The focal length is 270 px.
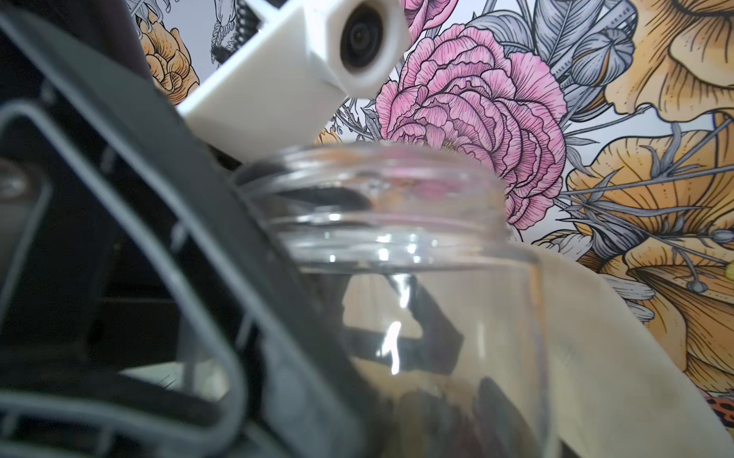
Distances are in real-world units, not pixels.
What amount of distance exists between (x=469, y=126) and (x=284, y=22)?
392mm

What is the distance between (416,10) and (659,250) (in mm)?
437

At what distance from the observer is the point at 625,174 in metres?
0.32

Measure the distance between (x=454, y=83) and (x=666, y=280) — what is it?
1.198ft

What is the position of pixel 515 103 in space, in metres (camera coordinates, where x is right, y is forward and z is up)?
(0.200, 0.371, 0.157)

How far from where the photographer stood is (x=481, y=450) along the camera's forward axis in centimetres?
12.3

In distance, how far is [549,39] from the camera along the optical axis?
32.1 centimetres

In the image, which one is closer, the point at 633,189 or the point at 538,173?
the point at 633,189

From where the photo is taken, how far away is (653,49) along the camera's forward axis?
0.895 ft

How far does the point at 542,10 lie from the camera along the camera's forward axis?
1.034 ft

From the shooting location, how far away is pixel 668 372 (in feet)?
0.55

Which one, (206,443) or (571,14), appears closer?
(206,443)

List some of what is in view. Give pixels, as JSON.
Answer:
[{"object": "glass", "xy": [441, 298]}]

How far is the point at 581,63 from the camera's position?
31.1 cm

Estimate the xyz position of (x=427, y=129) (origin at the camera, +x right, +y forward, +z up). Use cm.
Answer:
(10.6, 47.8, 16.2)

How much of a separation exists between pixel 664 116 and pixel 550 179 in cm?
11.6

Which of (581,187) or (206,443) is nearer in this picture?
(206,443)

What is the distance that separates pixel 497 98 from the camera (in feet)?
1.26
